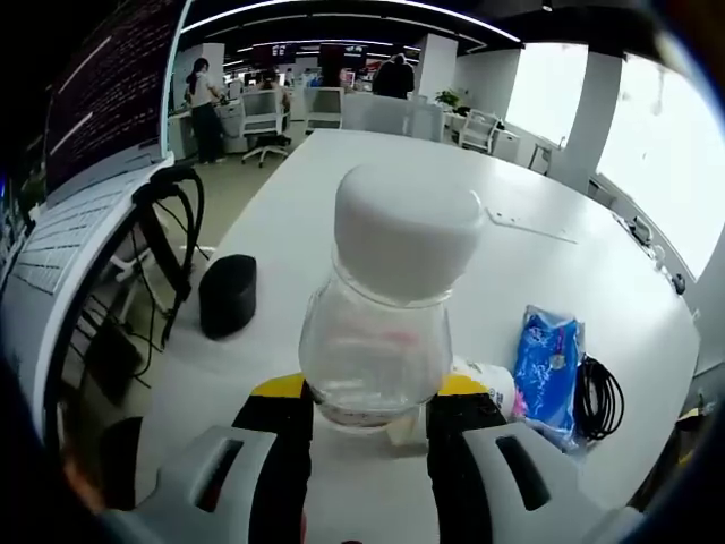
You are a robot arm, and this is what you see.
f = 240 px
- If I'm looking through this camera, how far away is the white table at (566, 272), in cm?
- ~33.1 cm
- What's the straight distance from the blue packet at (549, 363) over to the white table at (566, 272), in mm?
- ~259 mm
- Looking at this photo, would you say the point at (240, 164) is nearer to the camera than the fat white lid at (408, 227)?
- no
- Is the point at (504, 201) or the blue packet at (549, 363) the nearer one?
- the blue packet at (549, 363)
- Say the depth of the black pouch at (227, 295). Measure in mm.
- ~185 mm
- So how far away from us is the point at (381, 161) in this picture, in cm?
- ~56.0 cm
